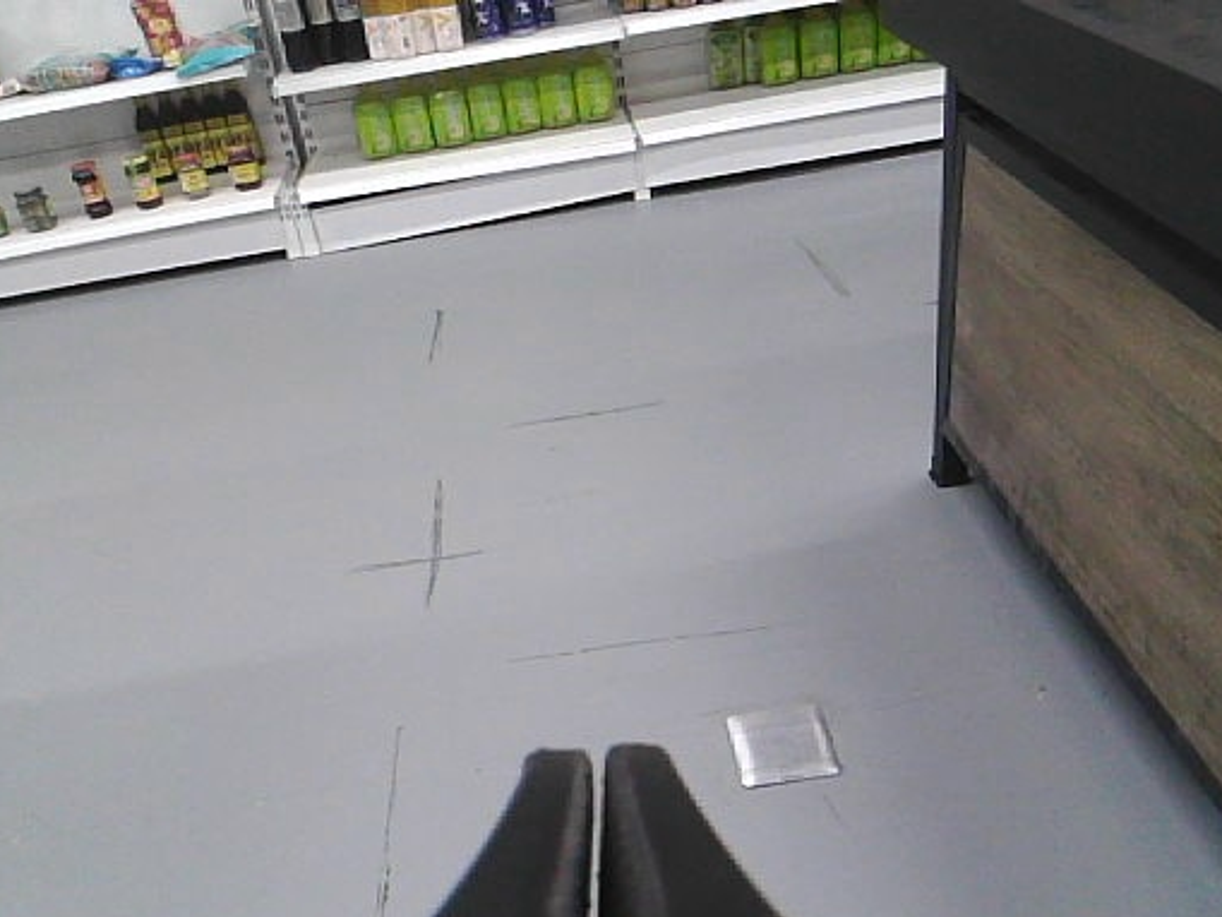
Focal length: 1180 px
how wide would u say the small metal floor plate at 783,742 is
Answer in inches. Something like 4.8 inches.
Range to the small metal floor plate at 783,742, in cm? Its depth is about 142.5 centimetres.
